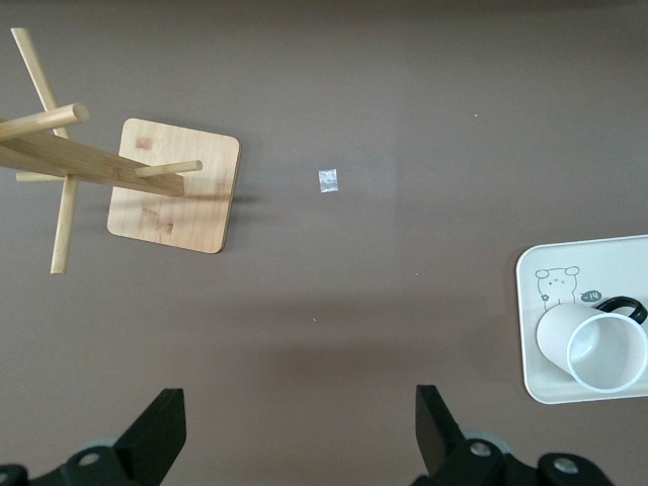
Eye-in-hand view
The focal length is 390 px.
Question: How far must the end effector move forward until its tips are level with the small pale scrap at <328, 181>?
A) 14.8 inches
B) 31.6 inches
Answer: A

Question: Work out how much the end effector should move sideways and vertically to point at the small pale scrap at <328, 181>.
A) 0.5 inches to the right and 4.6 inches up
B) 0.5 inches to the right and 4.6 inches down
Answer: A

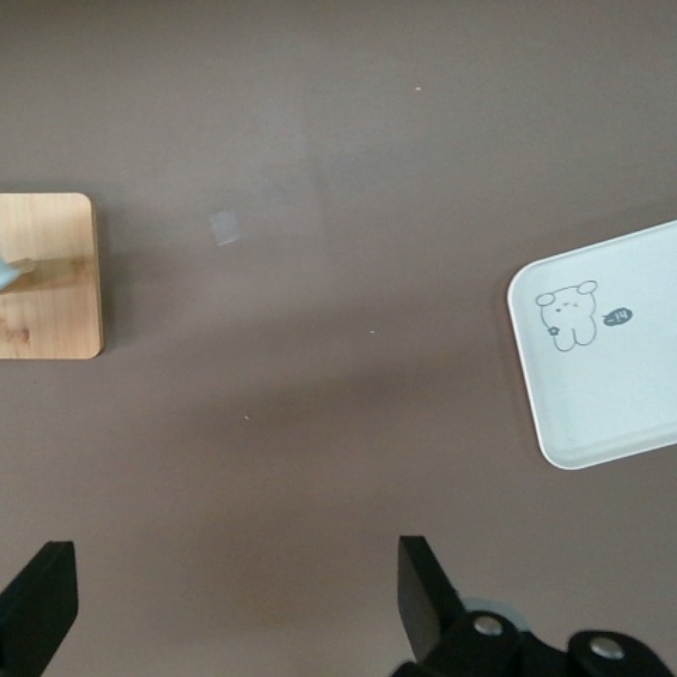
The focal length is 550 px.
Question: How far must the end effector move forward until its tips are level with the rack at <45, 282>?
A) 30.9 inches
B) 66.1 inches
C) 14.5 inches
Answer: C

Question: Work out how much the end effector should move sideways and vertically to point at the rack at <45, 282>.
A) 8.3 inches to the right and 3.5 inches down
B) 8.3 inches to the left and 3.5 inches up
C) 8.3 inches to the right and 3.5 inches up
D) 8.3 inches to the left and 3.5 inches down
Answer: B

